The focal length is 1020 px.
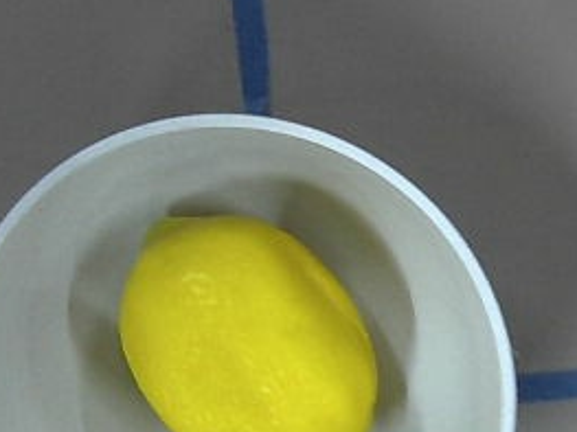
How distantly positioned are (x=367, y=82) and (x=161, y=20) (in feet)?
0.225

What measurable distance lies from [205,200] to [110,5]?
72 mm

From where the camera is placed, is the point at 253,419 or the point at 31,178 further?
the point at 31,178

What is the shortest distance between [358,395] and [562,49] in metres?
0.125

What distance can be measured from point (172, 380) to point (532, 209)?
123 millimetres

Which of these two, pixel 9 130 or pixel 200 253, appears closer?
pixel 200 253

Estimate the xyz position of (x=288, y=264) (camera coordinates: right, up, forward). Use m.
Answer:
(0.000, -0.014, 0.288)

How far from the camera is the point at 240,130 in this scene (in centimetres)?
26.2

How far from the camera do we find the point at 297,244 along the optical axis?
300 mm

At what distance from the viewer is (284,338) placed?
0.912 ft

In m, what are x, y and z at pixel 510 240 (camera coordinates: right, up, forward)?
(0.071, -0.008, 0.321)

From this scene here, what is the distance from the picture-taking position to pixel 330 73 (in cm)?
32.8

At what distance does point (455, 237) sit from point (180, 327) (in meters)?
0.081

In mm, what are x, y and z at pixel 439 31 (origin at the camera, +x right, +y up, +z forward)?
(47, 58, 320)

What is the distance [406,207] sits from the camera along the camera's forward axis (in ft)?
0.857

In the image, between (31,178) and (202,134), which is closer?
(202,134)

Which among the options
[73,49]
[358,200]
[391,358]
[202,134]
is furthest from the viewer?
[73,49]

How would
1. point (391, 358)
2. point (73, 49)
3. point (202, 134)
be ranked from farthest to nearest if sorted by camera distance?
point (73, 49) > point (391, 358) > point (202, 134)

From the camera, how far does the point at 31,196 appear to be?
0.275 meters

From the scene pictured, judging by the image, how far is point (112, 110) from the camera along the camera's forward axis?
1.128 ft

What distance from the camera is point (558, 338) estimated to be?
32.1 centimetres

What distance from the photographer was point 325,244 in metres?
0.328

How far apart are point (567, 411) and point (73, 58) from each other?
19.6 centimetres
